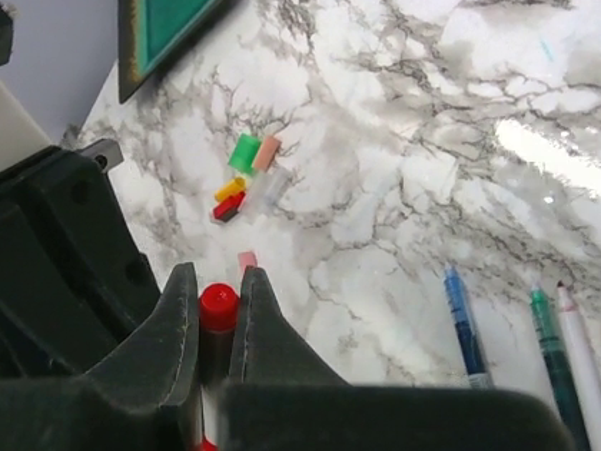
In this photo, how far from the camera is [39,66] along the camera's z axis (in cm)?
73.7

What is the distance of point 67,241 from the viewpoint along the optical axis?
171 millimetres

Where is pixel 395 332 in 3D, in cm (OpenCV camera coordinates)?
(5.6, 6.4, 34.5)

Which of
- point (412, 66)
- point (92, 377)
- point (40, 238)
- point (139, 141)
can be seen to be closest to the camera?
point (92, 377)

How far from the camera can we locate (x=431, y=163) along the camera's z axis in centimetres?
35.5

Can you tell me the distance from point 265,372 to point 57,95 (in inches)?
31.48

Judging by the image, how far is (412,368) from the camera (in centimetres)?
33.2

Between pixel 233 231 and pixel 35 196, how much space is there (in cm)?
30.9

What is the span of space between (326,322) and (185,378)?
310 mm

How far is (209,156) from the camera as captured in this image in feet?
1.736

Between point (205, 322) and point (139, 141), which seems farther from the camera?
point (139, 141)

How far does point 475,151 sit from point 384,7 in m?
0.146

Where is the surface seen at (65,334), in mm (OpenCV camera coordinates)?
(-72, 33, 167)

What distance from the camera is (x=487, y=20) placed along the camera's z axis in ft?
1.148

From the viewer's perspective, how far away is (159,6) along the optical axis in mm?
662

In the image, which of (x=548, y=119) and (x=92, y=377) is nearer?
(x=92, y=377)

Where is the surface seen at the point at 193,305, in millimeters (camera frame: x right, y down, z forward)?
(-21, 16, 111)

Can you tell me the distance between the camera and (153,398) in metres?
0.067

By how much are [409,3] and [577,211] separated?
0.193 m

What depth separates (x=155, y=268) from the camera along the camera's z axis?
21.63 inches

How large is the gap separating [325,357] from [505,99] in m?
0.194

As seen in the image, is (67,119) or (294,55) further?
(67,119)

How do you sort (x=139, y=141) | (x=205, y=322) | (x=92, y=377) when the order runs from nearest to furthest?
(x=92, y=377) < (x=205, y=322) < (x=139, y=141)
